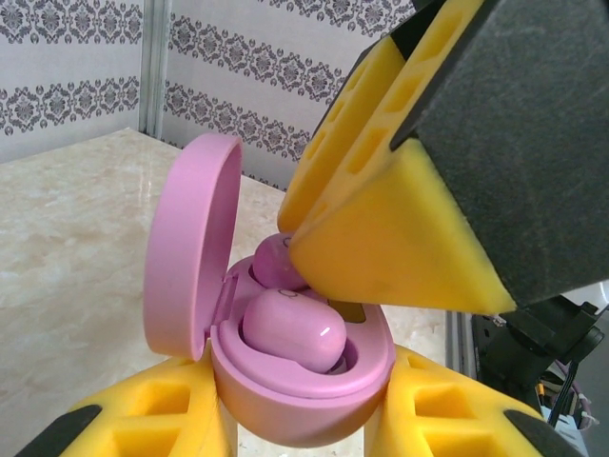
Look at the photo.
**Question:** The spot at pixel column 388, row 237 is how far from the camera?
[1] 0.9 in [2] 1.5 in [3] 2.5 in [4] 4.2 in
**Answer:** 3

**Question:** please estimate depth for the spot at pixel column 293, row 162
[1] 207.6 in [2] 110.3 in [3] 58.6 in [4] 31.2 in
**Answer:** 4

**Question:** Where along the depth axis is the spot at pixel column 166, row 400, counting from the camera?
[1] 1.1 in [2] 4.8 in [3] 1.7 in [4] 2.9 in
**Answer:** 4

